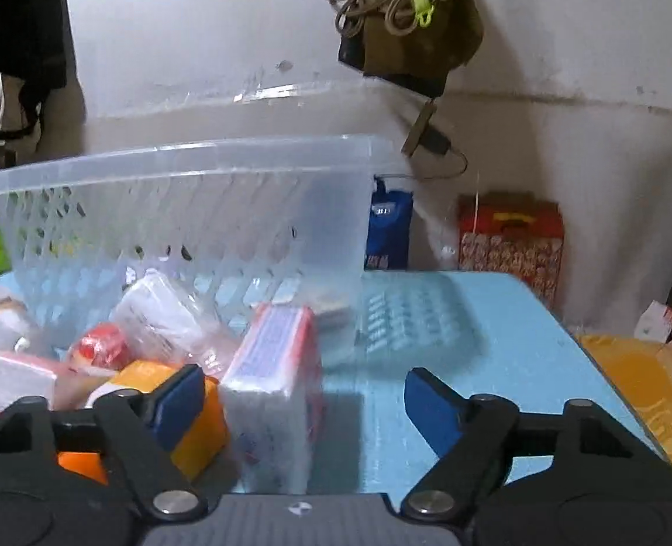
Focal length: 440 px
Distance from the surface at <401, 208> to the surface at <610, 291>? Round it. -> Approximately 0.64 meters.
Distance from the surface at <380, 124> to the surface at <84, 137>? Round it. -> Approximately 0.86 meters.
Distance from the surface at <505, 38> to the surface at <31, 349>? Round it. -> Approximately 1.07 meters.
0.7 meters: is the surface at <84, 137> farther than that from the camera? -> Yes.
